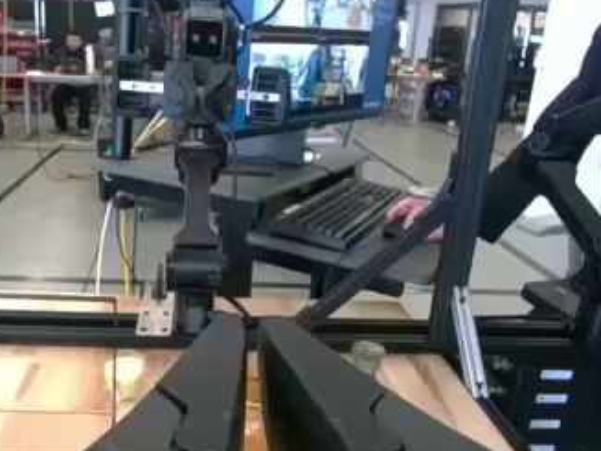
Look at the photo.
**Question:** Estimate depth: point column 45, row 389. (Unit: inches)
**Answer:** 22.6 inches.

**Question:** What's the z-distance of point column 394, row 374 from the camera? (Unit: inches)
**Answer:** 26.9 inches.

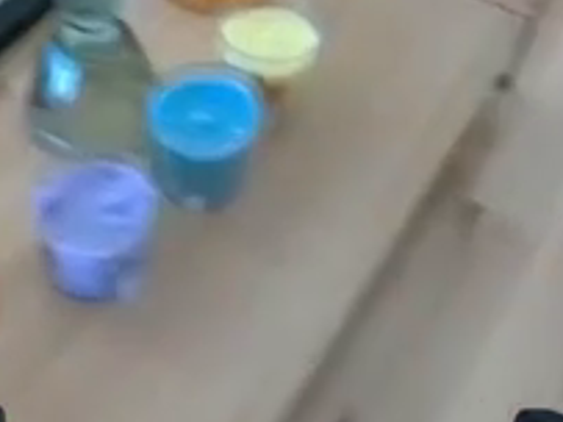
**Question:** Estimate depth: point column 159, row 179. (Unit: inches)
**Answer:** 16.0 inches.

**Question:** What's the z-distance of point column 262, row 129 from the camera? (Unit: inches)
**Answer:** 17.3 inches.

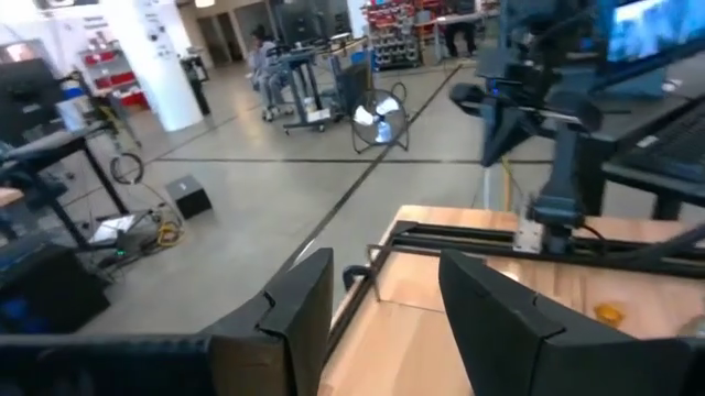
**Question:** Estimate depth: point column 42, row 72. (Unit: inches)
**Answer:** 98.0 inches.

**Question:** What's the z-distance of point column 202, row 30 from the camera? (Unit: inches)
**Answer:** 240.8 inches.

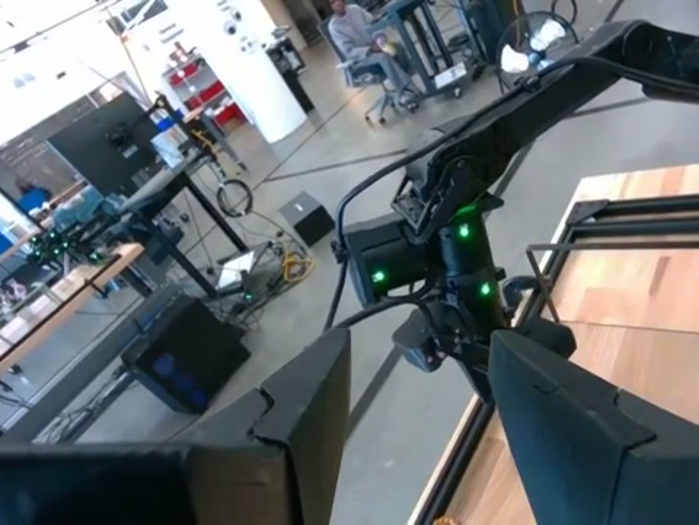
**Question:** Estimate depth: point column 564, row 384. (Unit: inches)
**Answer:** 2.9 inches.

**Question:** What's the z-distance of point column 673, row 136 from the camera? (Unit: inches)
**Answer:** 86.5 inches.

